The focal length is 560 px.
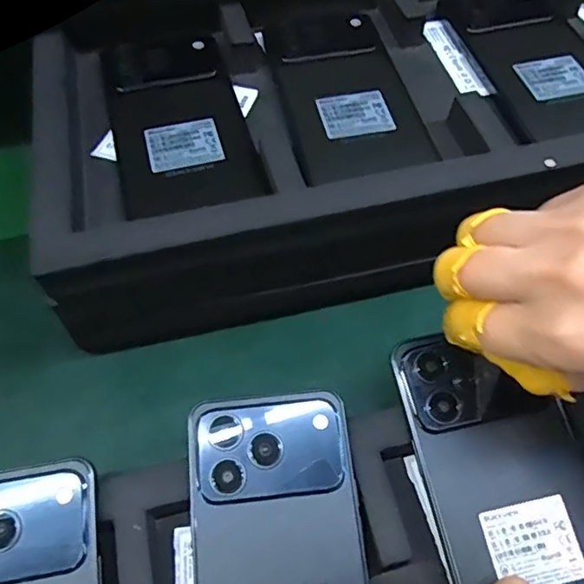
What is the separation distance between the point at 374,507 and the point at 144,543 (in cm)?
10.8

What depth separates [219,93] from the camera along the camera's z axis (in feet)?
1.114

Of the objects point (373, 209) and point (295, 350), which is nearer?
point (373, 209)

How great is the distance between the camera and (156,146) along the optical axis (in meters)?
0.313

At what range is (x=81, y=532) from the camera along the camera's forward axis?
251 mm

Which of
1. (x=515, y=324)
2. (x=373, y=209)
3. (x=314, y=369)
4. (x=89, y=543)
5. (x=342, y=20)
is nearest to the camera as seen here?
(x=515, y=324)

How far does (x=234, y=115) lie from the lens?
32.8 cm

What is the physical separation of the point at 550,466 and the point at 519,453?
0.60 inches

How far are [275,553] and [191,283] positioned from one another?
139 millimetres

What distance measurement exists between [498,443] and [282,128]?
205 millimetres

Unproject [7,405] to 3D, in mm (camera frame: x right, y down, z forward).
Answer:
(-169, 67, 334)

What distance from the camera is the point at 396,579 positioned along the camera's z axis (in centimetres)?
25.9

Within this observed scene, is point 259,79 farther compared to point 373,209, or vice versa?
point 259,79

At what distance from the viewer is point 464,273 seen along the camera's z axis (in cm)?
21.9

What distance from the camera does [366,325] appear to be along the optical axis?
360 millimetres

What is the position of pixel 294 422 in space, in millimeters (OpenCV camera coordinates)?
(1, 63, 269)

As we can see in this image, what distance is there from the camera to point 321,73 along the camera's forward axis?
35.0cm

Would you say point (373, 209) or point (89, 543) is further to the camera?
point (373, 209)

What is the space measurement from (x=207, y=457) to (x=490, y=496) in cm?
13.4

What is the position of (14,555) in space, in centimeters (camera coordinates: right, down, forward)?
(-12.1, 11.5, 24.4)

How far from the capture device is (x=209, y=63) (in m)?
0.353

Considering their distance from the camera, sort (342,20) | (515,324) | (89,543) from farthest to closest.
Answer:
(342,20), (89,543), (515,324)

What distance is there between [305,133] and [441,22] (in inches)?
5.95
